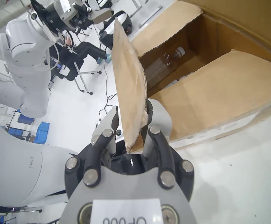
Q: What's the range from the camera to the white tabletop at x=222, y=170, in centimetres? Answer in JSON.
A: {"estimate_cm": 19.9}
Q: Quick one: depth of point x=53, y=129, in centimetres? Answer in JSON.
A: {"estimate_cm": 251.9}
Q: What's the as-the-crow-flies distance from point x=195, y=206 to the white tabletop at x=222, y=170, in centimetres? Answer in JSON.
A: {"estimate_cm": 9.9}
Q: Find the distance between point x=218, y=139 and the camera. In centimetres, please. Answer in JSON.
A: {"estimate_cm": 21.9}
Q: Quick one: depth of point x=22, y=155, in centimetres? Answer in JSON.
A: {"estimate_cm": 30.5}
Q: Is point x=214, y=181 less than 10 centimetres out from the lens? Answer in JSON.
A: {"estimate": false}
